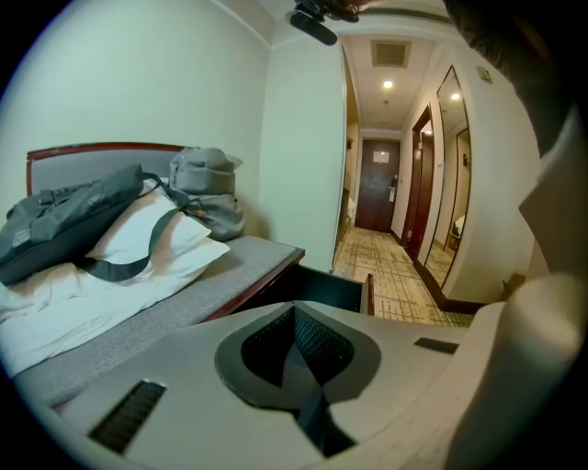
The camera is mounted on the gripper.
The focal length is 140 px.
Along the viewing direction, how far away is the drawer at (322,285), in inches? 19.6 in.
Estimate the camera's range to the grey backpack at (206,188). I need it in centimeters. 41.8 cm.
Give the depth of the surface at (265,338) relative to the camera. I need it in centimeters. 6.8 cm.
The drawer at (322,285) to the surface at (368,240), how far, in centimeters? 201.1 cm.
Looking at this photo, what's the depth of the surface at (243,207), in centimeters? 101.0 cm.
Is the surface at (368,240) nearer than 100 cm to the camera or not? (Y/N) N.
